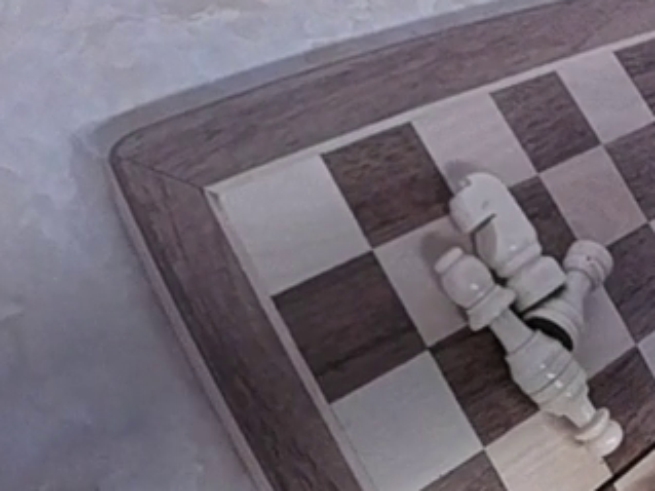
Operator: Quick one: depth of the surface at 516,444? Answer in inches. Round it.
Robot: 7 inches
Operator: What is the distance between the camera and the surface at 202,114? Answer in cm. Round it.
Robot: 19 centimeters
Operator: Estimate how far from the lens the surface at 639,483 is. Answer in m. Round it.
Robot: 0.19 meters
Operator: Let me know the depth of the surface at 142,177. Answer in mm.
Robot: 182 millimeters
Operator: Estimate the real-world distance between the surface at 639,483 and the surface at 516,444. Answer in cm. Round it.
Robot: 4 centimeters
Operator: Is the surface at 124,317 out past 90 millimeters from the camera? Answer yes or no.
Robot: Yes
